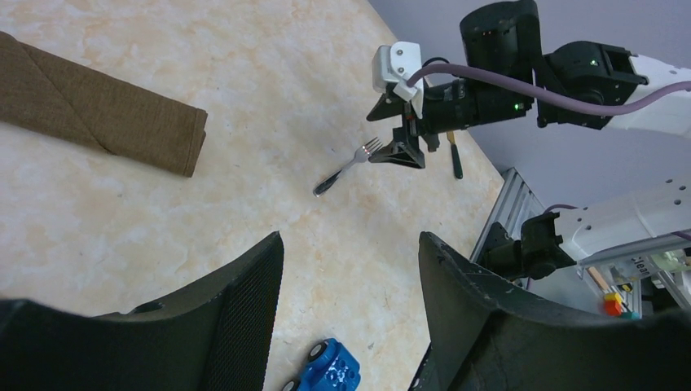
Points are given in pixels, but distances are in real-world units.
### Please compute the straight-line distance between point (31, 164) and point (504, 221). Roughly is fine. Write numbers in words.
seventy-six centimetres

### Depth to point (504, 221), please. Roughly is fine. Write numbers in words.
seventy-five centimetres

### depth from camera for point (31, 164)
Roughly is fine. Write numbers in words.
thirty-one centimetres

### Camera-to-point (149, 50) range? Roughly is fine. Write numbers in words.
forty-two centimetres

